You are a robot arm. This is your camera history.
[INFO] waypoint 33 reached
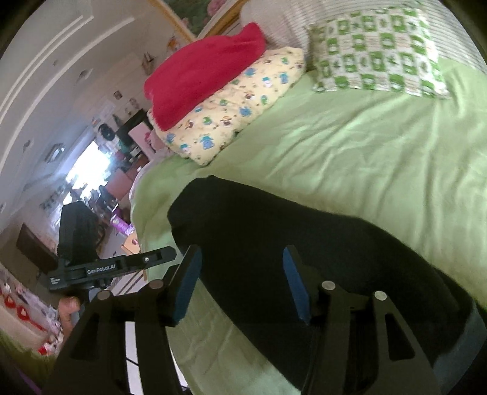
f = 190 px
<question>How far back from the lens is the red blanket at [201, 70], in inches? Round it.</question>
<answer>16</answer>
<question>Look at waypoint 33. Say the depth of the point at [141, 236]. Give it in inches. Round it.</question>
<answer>14</answer>
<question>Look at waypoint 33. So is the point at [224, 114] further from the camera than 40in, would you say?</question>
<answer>No</answer>
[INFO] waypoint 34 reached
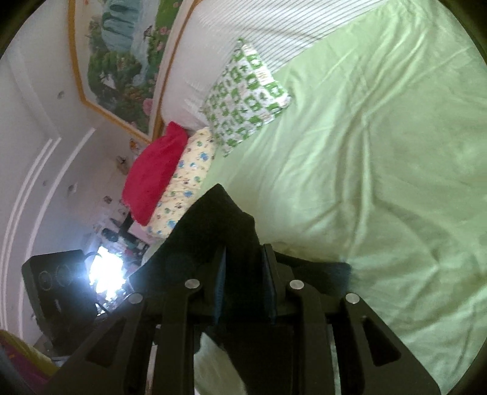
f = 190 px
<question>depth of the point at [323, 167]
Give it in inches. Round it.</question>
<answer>9</answer>
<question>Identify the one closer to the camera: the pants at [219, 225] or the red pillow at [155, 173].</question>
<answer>pants</answer>
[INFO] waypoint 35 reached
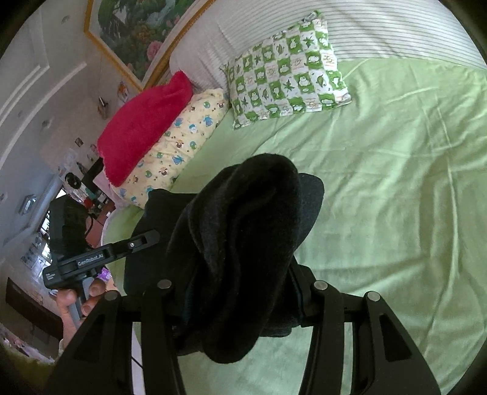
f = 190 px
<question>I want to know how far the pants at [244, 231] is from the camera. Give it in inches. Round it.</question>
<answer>3</answer>
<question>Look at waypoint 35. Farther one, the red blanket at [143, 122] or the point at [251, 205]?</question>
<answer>red blanket at [143, 122]</answer>
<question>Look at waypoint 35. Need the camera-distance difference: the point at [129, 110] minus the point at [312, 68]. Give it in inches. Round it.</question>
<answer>9</answer>
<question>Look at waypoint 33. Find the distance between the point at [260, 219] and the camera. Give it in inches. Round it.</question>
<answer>8</answer>
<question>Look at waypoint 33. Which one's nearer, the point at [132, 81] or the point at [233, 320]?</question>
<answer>point at [233, 320]</answer>
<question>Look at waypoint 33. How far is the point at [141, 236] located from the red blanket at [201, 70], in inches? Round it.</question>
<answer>18</answer>
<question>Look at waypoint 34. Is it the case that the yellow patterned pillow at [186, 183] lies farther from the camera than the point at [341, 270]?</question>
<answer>Yes</answer>
